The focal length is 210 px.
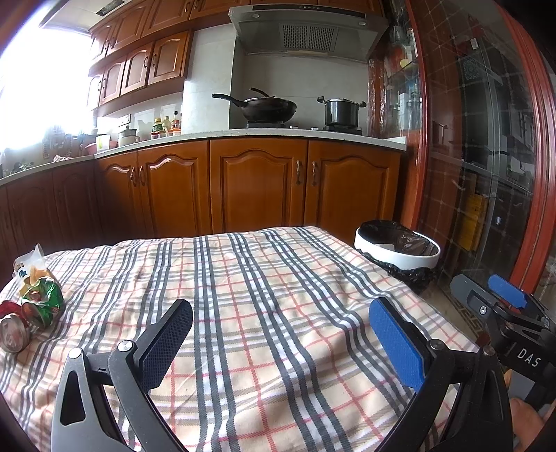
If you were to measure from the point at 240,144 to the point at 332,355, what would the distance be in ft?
3.05

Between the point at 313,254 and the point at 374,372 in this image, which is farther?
the point at 313,254

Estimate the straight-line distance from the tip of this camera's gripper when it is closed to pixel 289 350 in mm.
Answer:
103

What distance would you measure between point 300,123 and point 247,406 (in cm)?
152.5

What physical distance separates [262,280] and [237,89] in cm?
135.1

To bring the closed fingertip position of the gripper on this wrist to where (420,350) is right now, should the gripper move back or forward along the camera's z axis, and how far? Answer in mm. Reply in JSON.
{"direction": "back", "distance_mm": 74}

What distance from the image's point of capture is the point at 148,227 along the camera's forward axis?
1078mm

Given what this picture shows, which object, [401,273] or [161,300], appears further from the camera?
[401,273]

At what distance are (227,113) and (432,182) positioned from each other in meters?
1.16

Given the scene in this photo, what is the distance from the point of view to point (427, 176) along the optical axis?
0.73m

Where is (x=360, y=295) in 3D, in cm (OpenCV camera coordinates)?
(11.5, 8.1, 28.4)

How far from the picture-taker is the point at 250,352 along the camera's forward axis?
19.4 centimetres

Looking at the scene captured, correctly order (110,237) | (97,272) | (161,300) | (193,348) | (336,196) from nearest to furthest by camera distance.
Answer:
(193,348) < (161,300) < (97,272) < (336,196) < (110,237)

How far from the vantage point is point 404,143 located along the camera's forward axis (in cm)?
80.7

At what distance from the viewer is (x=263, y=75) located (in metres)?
1.20

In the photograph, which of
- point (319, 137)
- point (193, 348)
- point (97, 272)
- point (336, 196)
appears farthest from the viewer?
point (336, 196)

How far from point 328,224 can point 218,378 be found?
0.93 meters

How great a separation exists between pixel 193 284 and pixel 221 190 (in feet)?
2.51

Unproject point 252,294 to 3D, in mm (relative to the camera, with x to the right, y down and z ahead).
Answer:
(-38, 77, 290)

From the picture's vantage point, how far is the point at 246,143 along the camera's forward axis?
35.34 inches

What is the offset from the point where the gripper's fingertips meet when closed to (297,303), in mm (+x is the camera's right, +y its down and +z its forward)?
(23, 51, 142)

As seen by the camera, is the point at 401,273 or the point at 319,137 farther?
the point at 319,137

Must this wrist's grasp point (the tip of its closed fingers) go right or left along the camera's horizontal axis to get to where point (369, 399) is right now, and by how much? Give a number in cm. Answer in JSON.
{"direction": "right", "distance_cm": 7.7}

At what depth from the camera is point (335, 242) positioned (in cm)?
44.6

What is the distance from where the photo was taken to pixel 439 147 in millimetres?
668

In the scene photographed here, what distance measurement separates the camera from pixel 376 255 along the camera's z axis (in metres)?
0.37

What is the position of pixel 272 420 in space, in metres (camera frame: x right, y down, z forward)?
(-0.006, 0.137, 0.118)
